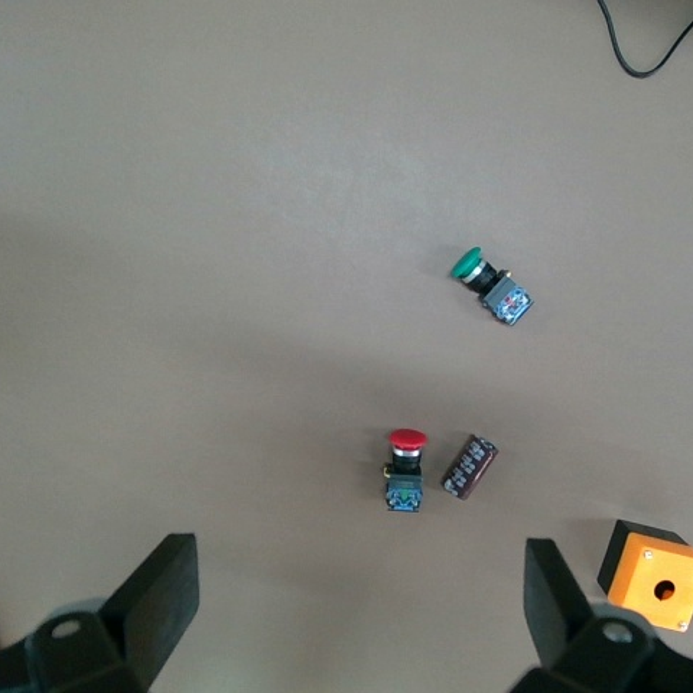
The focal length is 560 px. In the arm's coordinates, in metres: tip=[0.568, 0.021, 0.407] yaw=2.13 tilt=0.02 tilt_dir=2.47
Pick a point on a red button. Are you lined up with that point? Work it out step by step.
Red button: pixel (404, 439)
Spot straight below the gripper: (380, 364)
Gap right in the image ≈ 0.023 m
Gap up in the image ≈ -0.073 m
Image right, in the arm's axes = (cos(yaw), sin(yaw)) = (cos(2.13), sin(2.13)) = (-0.531, 0.848)
Image up, in the arm's axes = (-sin(yaw), cos(yaw)) = (-0.848, -0.531)
Move = gap right × image right + gap up × image up = 0.023 × (-0.531, 0.848) + (-0.073) × (-0.848, -0.531) = (0.050, 0.058) m
Goal = tip + move = (0.568, 0.021) + (0.050, 0.058) = (0.618, 0.079) m
Distance to move = √(0.050² + 0.058²) = 0.077 m
Lined up (within 0.02 m)? 0.077 ≥ 0.02, so no
